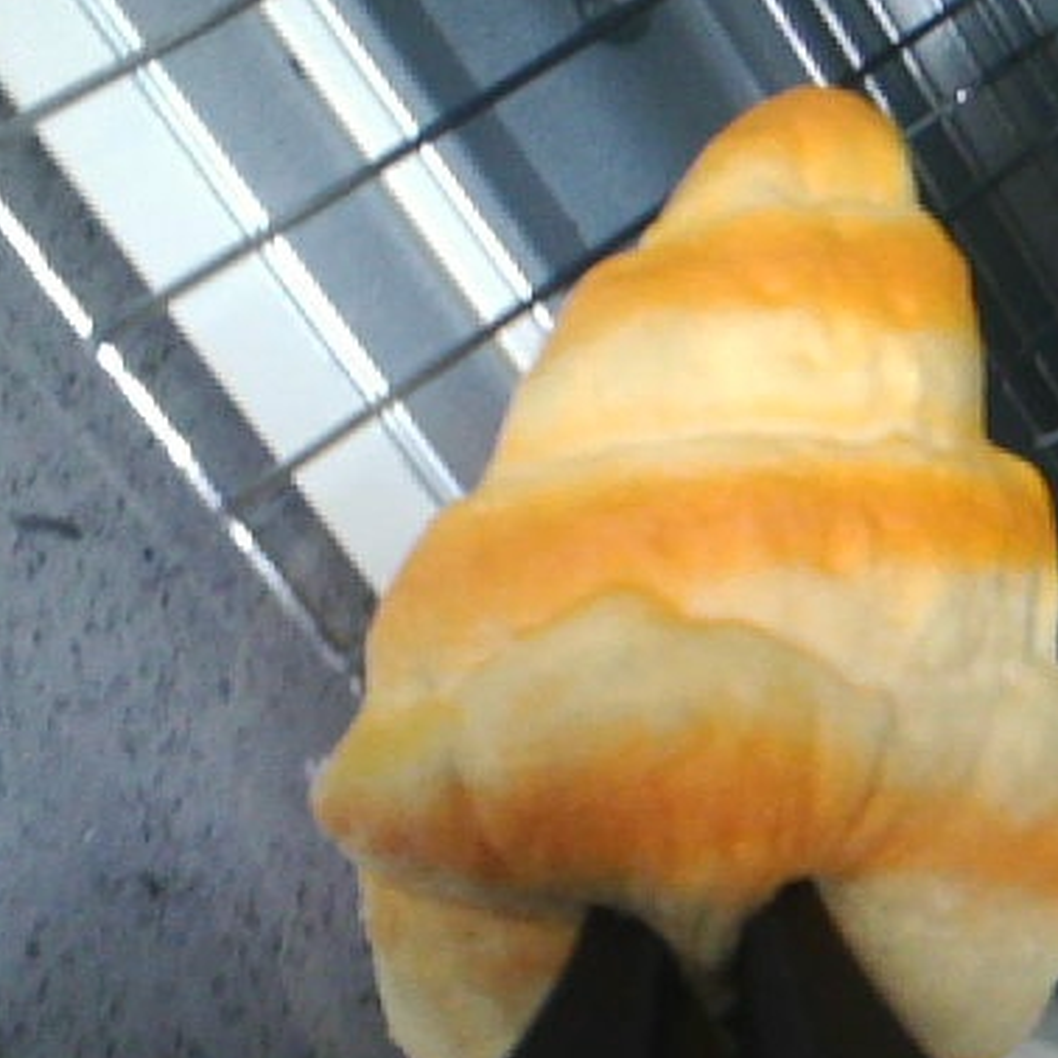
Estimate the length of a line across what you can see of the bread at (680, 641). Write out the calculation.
Physical size ≈ 6.5 cm
Edges: (359, 717), (1057, 553)
Size in the image = sqrt((1057 - 359)^2 + (717 - 553)^2) = 717 px
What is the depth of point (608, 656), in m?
0.11
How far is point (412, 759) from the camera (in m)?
0.11
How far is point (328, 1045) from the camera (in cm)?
22.9
